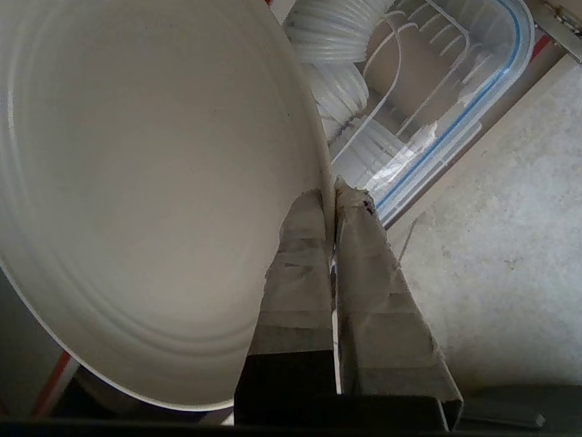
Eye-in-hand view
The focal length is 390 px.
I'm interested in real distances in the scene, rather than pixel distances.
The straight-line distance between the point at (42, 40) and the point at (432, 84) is 25.9 cm.
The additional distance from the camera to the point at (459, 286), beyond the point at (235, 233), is 45.9 cm.
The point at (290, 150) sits 14.5 cm from the camera.
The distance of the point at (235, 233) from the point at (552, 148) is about 53.4 cm.
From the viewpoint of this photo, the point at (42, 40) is 18.0 cm away.
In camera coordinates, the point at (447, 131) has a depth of 30.9 cm.
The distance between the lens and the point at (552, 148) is 52.8 cm.
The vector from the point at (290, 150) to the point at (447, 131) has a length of 21.2 cm.
